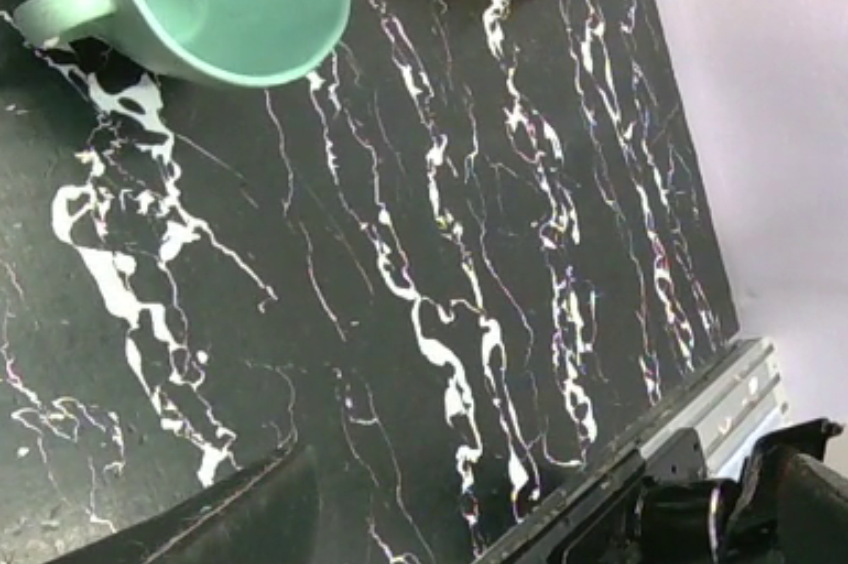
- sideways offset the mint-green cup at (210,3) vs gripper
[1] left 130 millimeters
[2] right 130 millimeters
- 1
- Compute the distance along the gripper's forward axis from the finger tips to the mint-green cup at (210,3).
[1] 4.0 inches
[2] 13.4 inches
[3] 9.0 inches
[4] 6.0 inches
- 3
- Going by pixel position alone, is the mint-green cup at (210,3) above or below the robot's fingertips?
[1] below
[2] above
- 2
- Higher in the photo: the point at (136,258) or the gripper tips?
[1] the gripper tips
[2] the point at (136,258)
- 2
